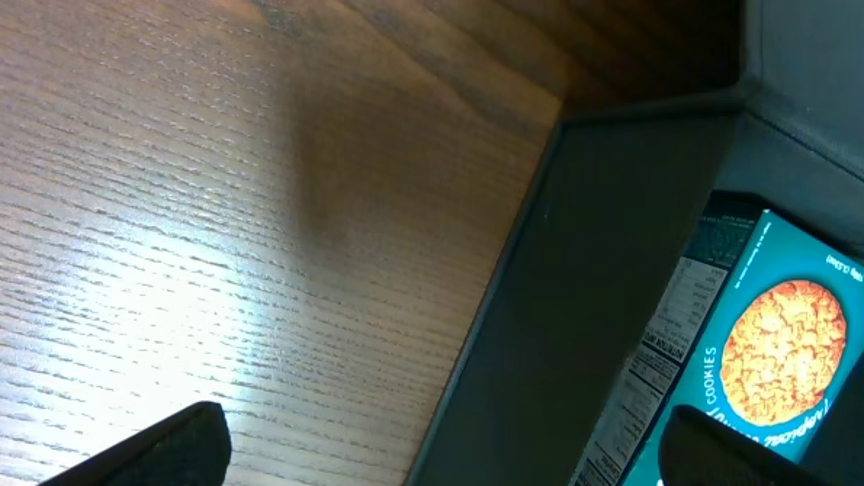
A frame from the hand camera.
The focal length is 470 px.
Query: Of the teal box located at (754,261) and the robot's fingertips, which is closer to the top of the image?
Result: the teal box located at (754,261)
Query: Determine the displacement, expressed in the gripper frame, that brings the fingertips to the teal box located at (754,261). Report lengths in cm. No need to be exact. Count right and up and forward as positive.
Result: (11, 0, 8)
